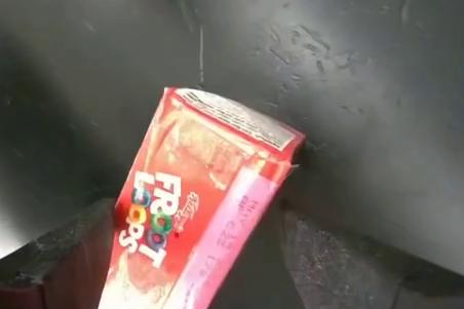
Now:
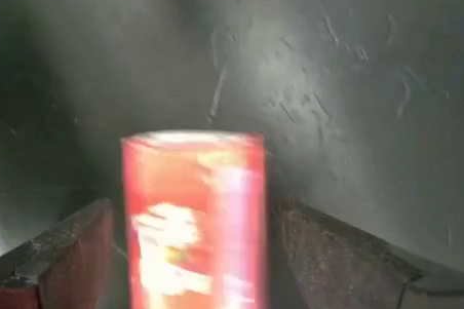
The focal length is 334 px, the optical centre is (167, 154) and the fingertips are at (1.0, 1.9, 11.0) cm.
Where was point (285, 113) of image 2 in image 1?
[277, 57]
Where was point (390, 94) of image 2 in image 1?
[389, 0]
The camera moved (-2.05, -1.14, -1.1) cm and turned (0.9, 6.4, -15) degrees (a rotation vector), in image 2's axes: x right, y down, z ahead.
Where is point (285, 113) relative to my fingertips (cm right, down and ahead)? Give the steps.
Match in image 1: (277, 57)
Lens distortion: small
With the camera's turn undone = (277, 57) rotated by (-0.9, -6.4, 15) degrees = (257, 92)
Disparity in x = 257 - 285 = -28 px
Pixels from centre = 257 - 167 = 90 px
Depth = (focal length × move right - pixels from centre × move ahead) / disparity = (334 × (-2.05) - 90 × (-1.1)) / (-28) = (-684.7 - (-99)) / (-28) = -585.7 / (-28) = 20.9 cm
Right of the camera = (x - centre x) × depth / focal length = (285 - 167) × 20.9 / 334 = 7.4 cm
Down from the camera = (y - centre y) × depth / focal length = (113 - 154) × 20.9 / 334 = -2.6 cm
Offset = (right, down, depth) - fingertips = (7.4, -2.6, 20.9) - (1.0, 1.9, 11.0) = (6.4, -4.5, 9.9) cm
Is that point where the fingertips would close? no
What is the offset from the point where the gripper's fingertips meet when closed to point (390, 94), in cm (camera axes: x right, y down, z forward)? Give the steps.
Match in image 1: (389, 0)
Lens distortion: small
With the camera's turn undone = (389, 0) rotated by (-0.9, -6.4, 15) degrees = (366, 70)
Disparity in x = 366 - 390 = -24 px
Pixels from centre = 366 - 167 = 199 px
Depth = (focal length × move right - pixels from centre × move ahead) / disparity = (334 × (-2.05) - 199 × (-1.1)) / (-24) = (-684.7 - (-218.9)) / (-24) = -465.8 / (-24) = 19.4 cm
Right of the camera ≈ 13.2 cm
Down from the camera ≈ -3.5 cm
Offset = (right, down, depth) - fingertips = (13.2, -3.5, 19.4) - (1.0, 1.9, 11.0) = (12.2, -5.4, 8.4) cm
Is that point where the fingertips would close? no
